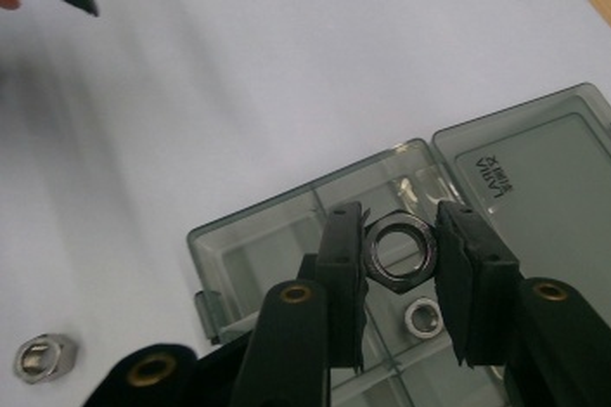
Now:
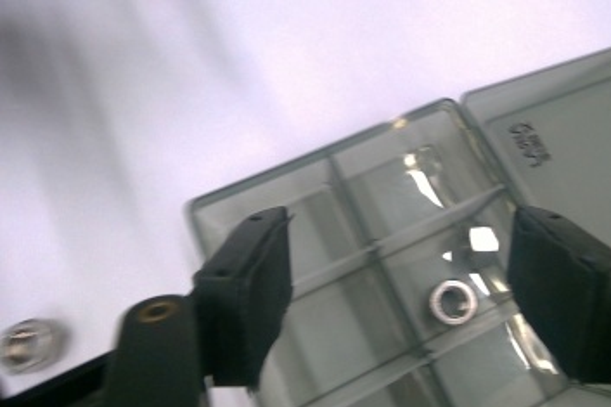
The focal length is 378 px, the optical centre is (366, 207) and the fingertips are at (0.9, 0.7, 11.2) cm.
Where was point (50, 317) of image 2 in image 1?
[62, 332]
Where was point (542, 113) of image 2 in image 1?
[507, 147]
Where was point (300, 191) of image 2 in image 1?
[289, 218]
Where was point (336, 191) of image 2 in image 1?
[321, 217]
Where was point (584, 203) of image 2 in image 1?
[542, 229]
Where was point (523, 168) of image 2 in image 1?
[488, 199]
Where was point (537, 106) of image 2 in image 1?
[502, 141]
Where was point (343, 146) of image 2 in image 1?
[326, 181]
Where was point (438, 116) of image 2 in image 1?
[411, 153]
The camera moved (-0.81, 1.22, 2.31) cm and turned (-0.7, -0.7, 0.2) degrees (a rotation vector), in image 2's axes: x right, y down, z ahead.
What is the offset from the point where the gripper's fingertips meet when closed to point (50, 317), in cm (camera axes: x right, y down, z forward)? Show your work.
Same point in image 1: (62, 332)
Lens distortion: small
Without the rotation = (62, 332) rotated by (0.7, 0.7, -0.2) degrees = (71, 327)
Parallax in x = 71 − 50 = 21 px
Pixels from centre = 71 − 366 = -295 px
Depth = (focal length × move right − pixels from centre × move ahead) ÷ parallax = (378 × (-0.81) − (-295) × 2.31) ÷ 21 = (-306.18 − (-681.45)) ÷ 21 = 375.27 ÷ 21 = 17.9 cm
Right of the camera ≈ -15.1 cm
Down from the camera ≈ 5.3 cm
From the fingertips = (right, down, depth) − fingertips = (-15.1, 5.3, 17.9) − (0.9, 0.7, 11.2) = (-16.0, 4.6, 6.7) cm
Between the fingers? no
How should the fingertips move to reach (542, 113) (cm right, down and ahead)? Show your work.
Same point in image 1: (507, 147)
Lens distortion: small
Without the rotation = (507, 147) rotated by (0.7, 0.7, -0.2) degrees = (512, 141)
Parallax in x = 512 − 542 = -30 px
Pixels from centre = 512 − 366 = 146 px
Depth = (focal length × move right − pixels from centre × move ahead) ÷ parallax = (378 × (-0.81) − 146 × 2.31) ÷ (-30) = (-306.18 − 337.26) ÷ (-30) = -643.44 ÷ (-30) = 21.4 cm
Right of the camera ≈ 10.1 cm
Down from the camera ≈ -5.4 cm
From the fingertips = (right, down, depth) − fingertips = (10.1, -5.4, 21.4) − (0.9, 0.7, 11.2) = (9.2, -6.1, 10.2) cm
Between the fingers? no
